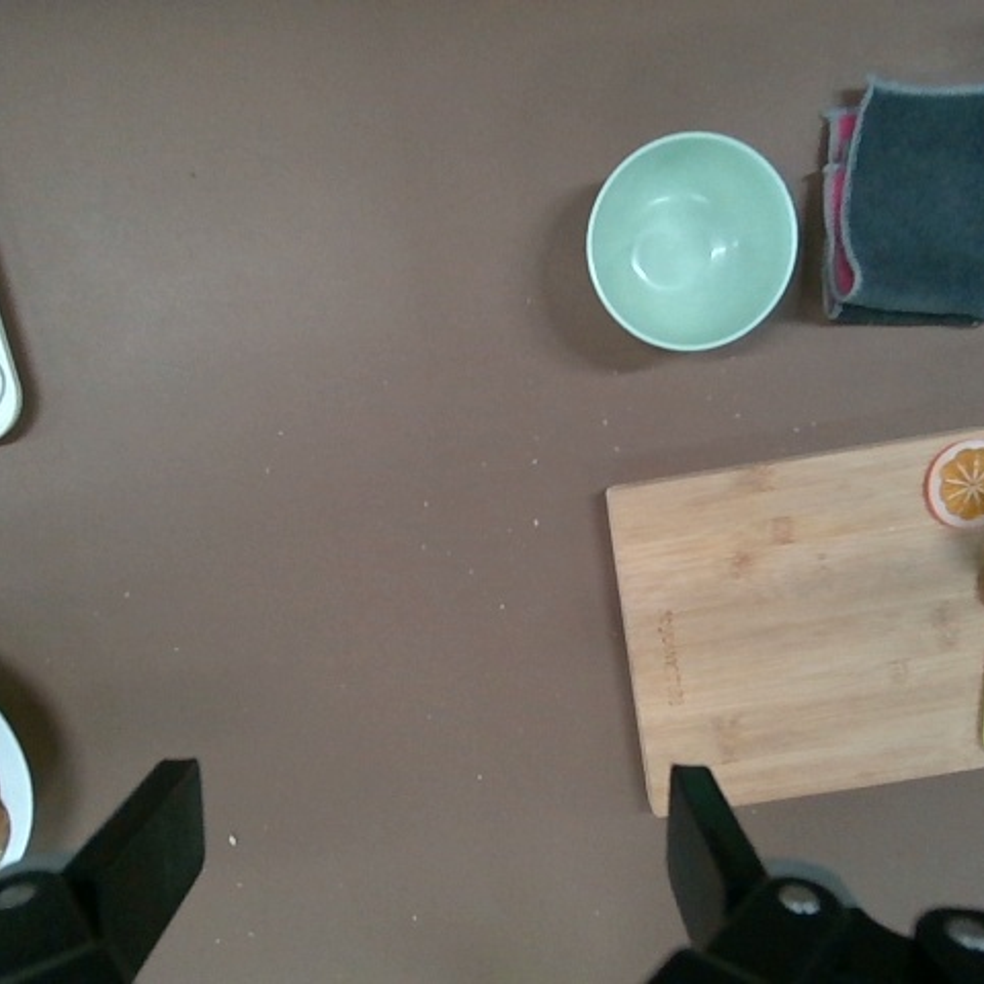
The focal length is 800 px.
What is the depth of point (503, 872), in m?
0.579
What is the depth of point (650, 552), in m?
0.521
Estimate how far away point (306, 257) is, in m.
0.503
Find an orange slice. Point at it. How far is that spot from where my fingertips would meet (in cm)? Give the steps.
Where the fingertips would meet: pixel (443, 784), depth ≈ 16.4 cm
Orange slice: pixel (970, 480), depth ≈ 50.6 cm
Forward = object depth - fingertip depth = 50.6 - 16.4 = 34.2 cm
Right of the fingertips ≈ 31.6 cm
Down from the fingertips ≈ -6.9 cm
Straight-line distance = √(forward² + right² + down²) = √(34.2² + 31.6² + (-6.9)²) = 47.1 cm
